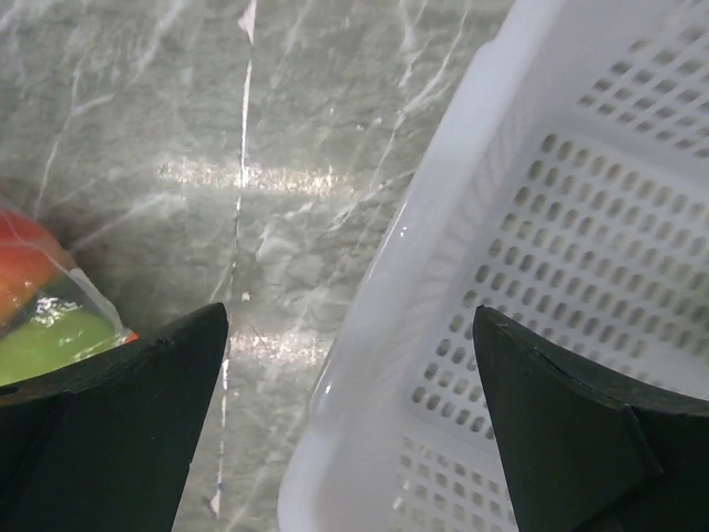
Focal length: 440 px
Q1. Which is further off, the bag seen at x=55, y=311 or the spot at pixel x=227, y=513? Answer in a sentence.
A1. That would be the spot at pixel x=227, y=513.

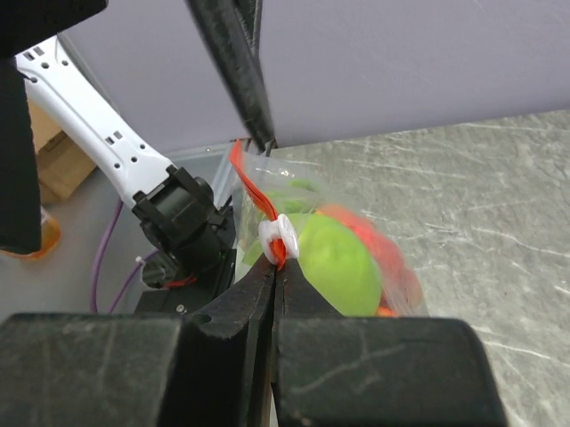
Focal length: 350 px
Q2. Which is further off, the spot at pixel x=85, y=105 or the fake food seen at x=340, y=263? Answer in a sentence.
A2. That would be the spot at pixel x=85, y=105.

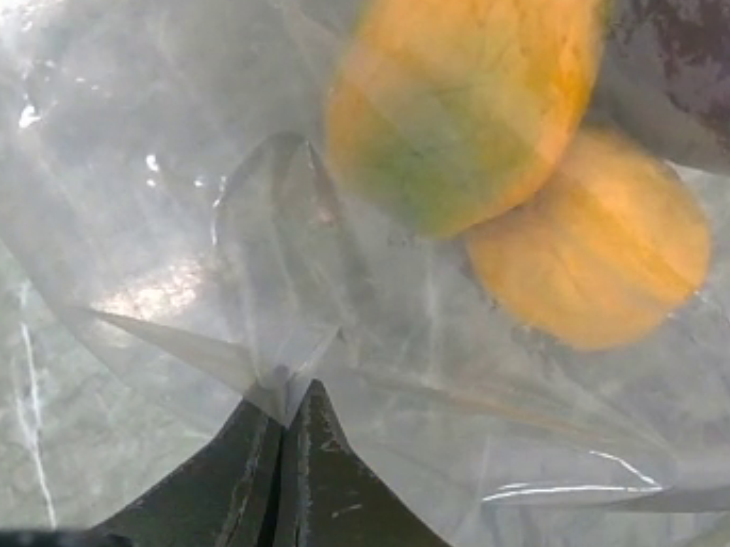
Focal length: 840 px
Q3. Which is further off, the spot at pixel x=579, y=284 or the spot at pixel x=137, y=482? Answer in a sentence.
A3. That would be the spot at pixel x=137, y=482.

